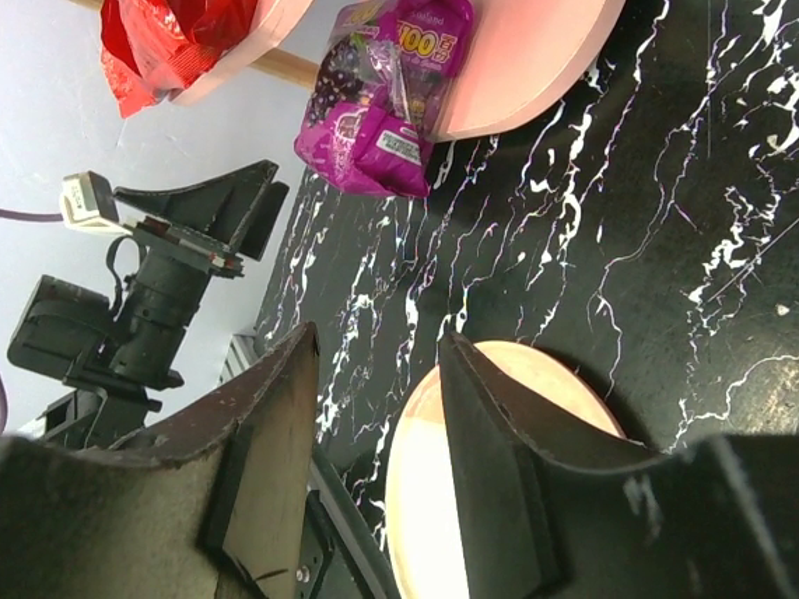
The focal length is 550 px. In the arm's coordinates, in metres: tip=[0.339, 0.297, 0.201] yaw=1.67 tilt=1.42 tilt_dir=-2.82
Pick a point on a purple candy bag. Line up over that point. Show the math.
Purple candy bag: at (391, 66)
Where the gripper would land: (720, 407)
Error right in the picture ≈ -0.113 m
Error up in the picture ≈ 0.244 m
Picture right, in the arm's axes = (cos(yaw), sin(yaw)) = (cos(1.67), sin(1.67)) = (-0.099, 0.995)
Picture up, in the arm's axes = (-sin(yaw), cos(yaw)) = (-0.995, -0.099)
Move = error right × picture right + error up × picture up = -0.113 × (-0.099, 0.995) + 0.244 × (-0.995, -0.099) = (-0.232, -0.137) m
Goal = tip + move = (0.339, 0.297) + (-0.232, -0.137) = (0.107, 0.160) m
Distance to move = √((-0.232)² + (-0.137)²) = 0.269 m
Lined up to begin with (within 0.02 m)? 0.269 ≥ 0.02, so no
